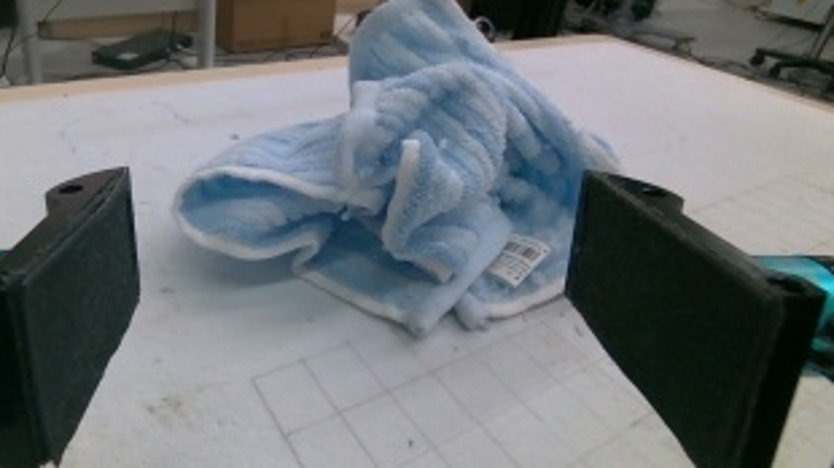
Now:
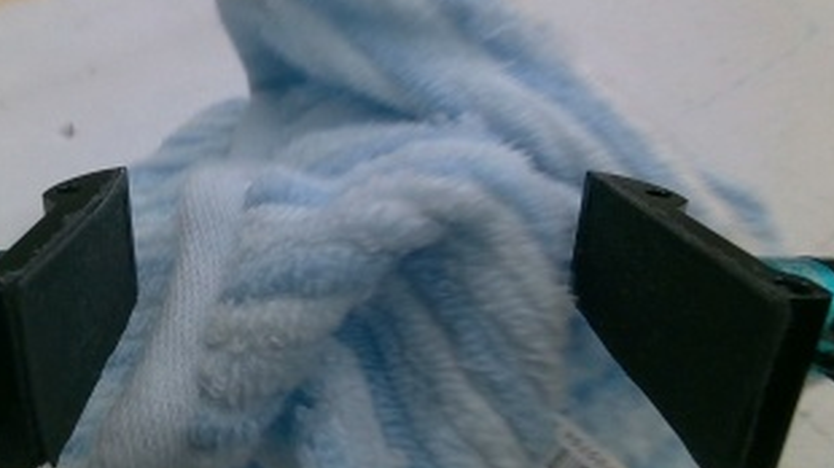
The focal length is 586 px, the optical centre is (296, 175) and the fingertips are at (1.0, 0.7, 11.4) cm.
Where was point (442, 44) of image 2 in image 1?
[455, 56]
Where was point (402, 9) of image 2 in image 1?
[439, 40]
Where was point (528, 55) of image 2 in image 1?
[493, 64]
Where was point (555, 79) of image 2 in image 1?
[505, 71]
